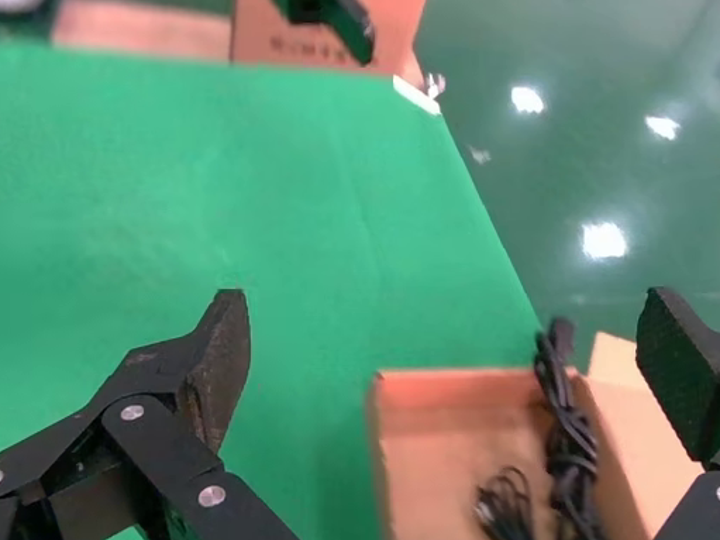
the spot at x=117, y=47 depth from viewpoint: 185 centimetres.
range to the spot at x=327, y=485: 44 centimetres.
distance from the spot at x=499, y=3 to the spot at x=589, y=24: 45 centimetres.
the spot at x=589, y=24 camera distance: 280 centimetres.
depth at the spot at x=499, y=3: 272 centimetres.
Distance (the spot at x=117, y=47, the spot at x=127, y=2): 31 centimetres.
